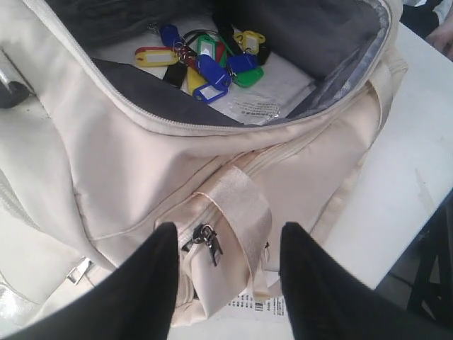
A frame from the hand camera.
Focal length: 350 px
Question: If the bag near (128, 163) stays put, which way does the key tags near (211, 61) go to reach it, right or left?
Answer: Left

Question: On the screen, which way vertically is the bag near (128, 163) from the paper barcode label near (258, 307)? Up or down?
Answer: Up

Question: Is my hand over to the right of the paper barcode label near (258, 307)? Write 1 for yes and 0 for no.
Answer: 0

